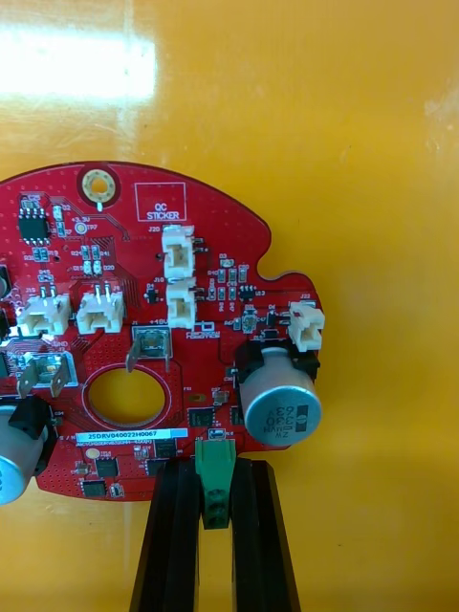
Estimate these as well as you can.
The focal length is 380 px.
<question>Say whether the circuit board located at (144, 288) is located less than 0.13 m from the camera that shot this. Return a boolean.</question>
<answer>true</answer>
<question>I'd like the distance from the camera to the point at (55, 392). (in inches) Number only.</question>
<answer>3</answer>
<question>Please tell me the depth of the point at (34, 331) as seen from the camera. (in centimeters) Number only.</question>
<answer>8</answer>
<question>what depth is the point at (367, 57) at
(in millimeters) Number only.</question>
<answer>78</answer>
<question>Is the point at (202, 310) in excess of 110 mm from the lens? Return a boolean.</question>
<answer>false</answer>
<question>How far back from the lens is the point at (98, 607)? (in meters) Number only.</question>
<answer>0.12</answer>
